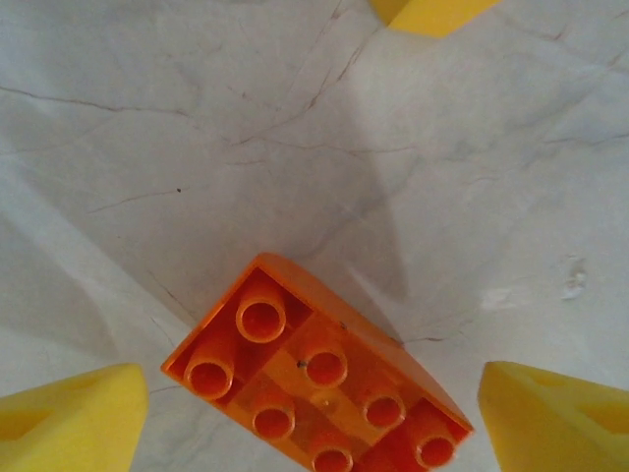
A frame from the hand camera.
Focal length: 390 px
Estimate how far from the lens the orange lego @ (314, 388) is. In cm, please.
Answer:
8.0 centimeters
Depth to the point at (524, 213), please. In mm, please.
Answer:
94 millimeters
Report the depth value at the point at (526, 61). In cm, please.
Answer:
8.5 centimeters
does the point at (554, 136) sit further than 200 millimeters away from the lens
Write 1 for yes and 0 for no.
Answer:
0
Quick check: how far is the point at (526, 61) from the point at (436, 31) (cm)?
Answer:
2.3 centimeters
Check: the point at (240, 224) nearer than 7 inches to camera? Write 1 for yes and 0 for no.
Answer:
1
